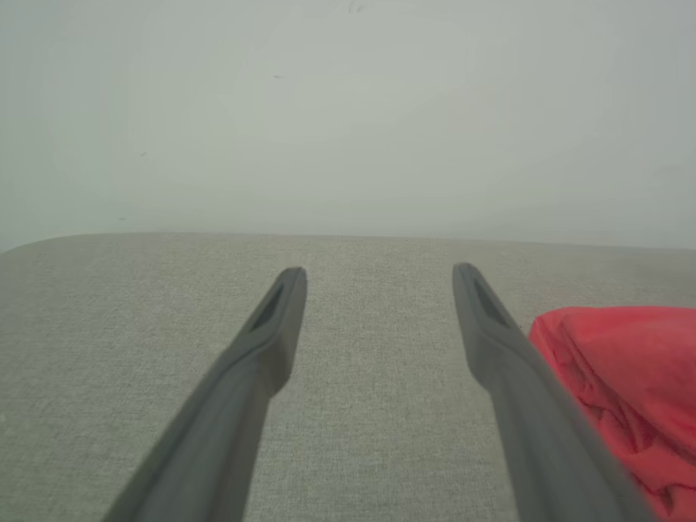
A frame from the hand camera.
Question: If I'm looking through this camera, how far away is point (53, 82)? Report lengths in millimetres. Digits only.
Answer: 541

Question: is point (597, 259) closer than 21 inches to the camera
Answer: Yes.

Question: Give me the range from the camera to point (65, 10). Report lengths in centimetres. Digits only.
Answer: 49.1

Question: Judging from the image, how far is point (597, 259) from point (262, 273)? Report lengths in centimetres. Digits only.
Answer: 37.3

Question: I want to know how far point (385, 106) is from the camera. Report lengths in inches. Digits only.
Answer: 20.8

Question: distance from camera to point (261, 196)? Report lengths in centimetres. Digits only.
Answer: 61.2

